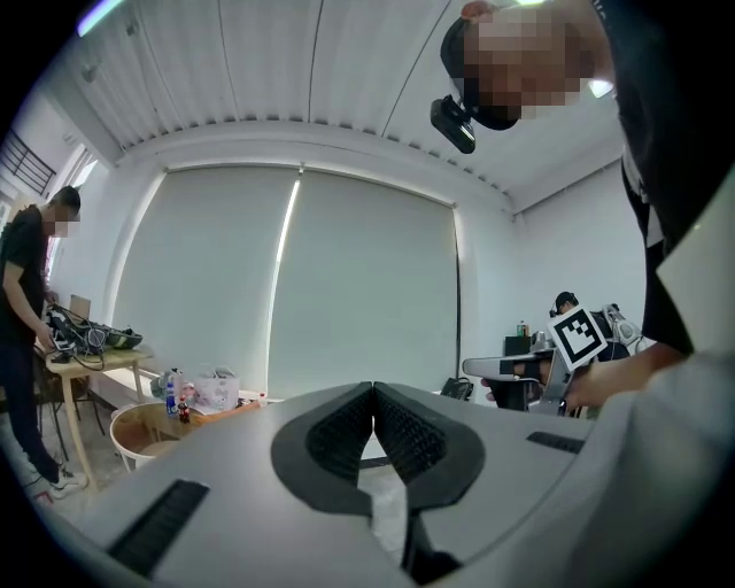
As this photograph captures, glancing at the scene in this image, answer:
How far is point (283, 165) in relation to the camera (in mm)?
1397

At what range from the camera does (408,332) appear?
1469mm

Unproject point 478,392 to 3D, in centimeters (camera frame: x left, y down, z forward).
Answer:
(-101.6, 91.4, 132.1)

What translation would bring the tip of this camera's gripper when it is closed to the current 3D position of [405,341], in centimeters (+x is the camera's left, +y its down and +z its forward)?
(-31.7, 36.3, 134.1)

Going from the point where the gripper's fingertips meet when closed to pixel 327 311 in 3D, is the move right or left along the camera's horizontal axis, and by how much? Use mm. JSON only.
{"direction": "left", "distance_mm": 324}

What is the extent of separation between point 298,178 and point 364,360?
179.2cm

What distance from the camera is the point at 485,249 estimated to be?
1.608 metres

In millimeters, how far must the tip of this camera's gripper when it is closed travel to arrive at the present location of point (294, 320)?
1286

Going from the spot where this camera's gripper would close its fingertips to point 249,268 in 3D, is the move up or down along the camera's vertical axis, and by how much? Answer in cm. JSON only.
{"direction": "up", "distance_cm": 26.1}

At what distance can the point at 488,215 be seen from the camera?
174.8 cm

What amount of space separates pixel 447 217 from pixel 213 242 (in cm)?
238.7

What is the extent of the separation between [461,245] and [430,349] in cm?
117.3

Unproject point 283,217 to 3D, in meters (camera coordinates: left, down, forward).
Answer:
(0.748, -0.670, 1.361)

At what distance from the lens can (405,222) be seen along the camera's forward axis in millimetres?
1645

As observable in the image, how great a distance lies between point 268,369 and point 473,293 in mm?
1906

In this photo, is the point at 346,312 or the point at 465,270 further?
the point at 465,270

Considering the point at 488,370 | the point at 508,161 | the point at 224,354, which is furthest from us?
the point at 508,161

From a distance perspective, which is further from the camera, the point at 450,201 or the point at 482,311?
the point at 450,201

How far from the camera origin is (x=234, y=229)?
1.238 metres

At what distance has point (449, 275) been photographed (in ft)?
5.521

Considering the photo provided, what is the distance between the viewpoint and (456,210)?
183.0 cm

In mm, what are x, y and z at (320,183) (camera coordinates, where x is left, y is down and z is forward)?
(461, -1078, 1489)

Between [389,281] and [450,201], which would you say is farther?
[450,201]

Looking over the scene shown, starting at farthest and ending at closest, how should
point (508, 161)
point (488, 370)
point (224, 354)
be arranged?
point (508, 161), point (224, 354), point (488, 370)

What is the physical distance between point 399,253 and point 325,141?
4.259 ft

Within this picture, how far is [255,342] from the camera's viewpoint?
117.4 centimetres

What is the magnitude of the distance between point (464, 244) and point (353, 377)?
1723mm
